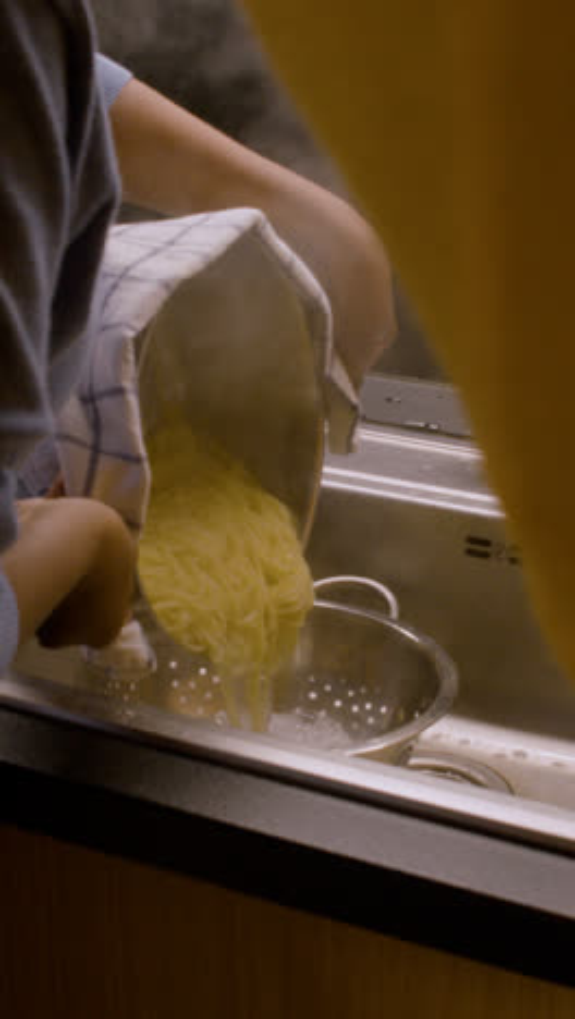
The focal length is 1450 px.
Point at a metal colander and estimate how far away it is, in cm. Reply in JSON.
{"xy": [323, 678], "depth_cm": 114.1}
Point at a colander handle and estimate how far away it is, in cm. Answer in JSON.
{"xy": [362, 586], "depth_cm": 117.8}
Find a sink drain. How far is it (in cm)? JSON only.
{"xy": [458, 769], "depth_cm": 112.1}
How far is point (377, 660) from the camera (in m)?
1.115
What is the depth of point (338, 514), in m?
1.194
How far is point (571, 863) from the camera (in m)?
0.745
